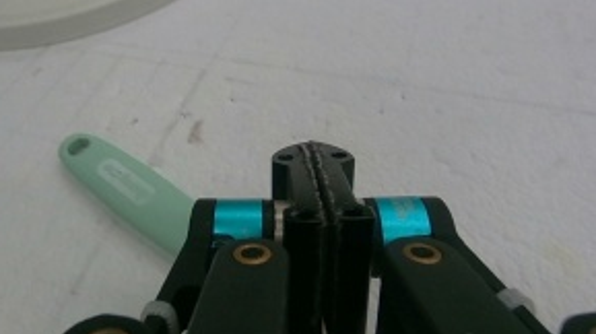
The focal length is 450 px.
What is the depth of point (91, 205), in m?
0.146
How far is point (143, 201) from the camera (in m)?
0.139
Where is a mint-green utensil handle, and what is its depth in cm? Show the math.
Position in the image: (124, 188)
Edge pixels: (112, 208), (144, 165)
Size in the image = sqrt((144 - 112)**2 + (208 - 165)**2) = 54 px
Actual size ~ 1.7 cm
Distance from the camera = focal length * actual size / size in the image = 450 * 1.7 / 54 = 14.2 cm
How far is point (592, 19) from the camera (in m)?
0.175
